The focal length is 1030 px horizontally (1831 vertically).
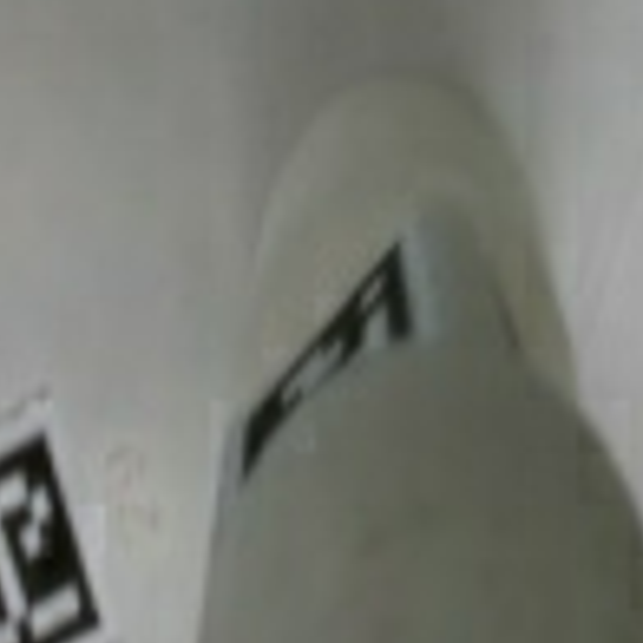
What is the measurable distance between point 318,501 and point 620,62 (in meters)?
0.08

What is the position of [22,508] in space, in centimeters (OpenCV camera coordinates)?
(-4.5, 1.6, 15.7)

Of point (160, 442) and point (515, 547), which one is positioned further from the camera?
point (160, 442)

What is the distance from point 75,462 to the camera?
0.16 m

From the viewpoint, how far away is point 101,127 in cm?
14.6

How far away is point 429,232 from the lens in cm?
10.8

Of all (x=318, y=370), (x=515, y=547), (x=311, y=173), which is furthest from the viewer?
(x=311, y=173)

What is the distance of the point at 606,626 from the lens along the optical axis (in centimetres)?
6.4

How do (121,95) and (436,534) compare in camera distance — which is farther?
(121,95)

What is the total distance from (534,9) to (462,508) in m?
0.08

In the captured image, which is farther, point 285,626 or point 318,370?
point 318,370

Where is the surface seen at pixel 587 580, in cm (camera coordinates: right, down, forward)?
(1.7, 0.9, 6.6)

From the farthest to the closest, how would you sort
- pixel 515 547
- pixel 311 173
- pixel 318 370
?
pixel 311 173 > pixel 318 370 > pixel 515 547

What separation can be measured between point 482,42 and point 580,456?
0.07 meters

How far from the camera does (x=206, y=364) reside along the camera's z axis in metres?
0.15

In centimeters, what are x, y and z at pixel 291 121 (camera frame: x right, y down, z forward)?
(-0.4, -1.6, 14.4)

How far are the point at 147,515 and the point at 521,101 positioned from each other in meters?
0.07

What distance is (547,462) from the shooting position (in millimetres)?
75

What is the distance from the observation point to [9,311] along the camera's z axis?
151mm

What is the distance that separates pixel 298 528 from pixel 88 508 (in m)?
0.09

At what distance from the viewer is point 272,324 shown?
0.394 feet

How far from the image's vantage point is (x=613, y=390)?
5.86 inches

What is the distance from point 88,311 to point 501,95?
6.1 centimetres
